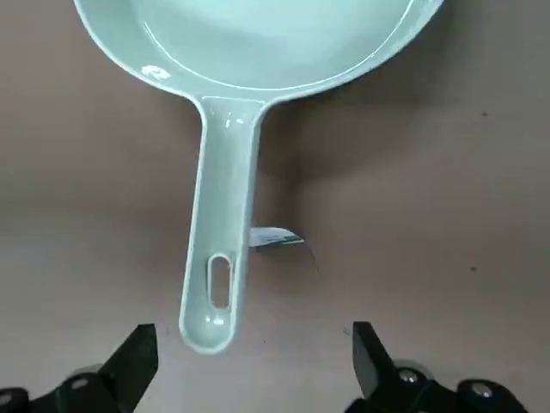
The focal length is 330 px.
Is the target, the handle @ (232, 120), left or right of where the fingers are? left
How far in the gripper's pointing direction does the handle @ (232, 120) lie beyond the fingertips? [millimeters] 25
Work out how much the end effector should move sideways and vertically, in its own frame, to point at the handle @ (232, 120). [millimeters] left 14 / up 97
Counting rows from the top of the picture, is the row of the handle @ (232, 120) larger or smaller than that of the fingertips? smaller
